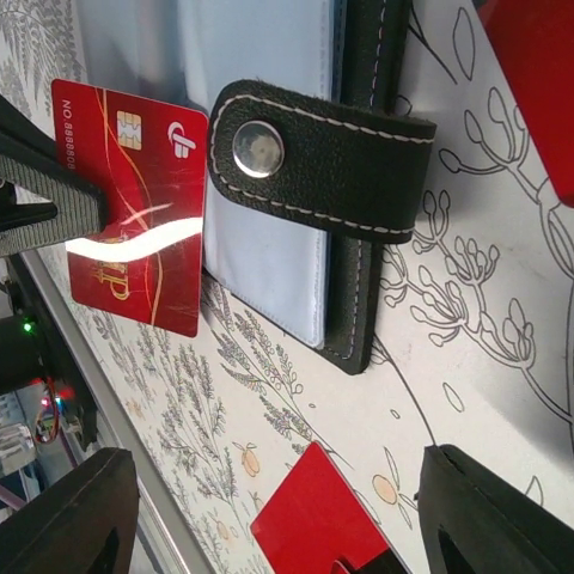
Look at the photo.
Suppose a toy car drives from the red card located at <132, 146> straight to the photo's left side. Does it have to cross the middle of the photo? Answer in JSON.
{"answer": "no"}
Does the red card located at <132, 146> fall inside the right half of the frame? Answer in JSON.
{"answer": "no"}
